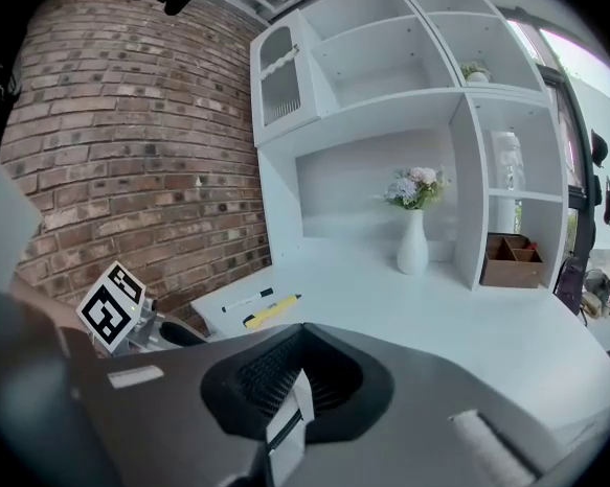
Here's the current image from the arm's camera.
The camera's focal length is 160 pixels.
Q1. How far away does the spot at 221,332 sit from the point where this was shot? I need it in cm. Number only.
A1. 27.9

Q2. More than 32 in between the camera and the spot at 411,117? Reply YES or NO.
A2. NO

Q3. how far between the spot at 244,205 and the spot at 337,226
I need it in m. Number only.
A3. 0.475

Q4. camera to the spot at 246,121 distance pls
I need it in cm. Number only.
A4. 64.9

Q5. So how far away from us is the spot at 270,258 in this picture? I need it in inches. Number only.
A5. 33.5

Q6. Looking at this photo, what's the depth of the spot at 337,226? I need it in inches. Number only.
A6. 32.0

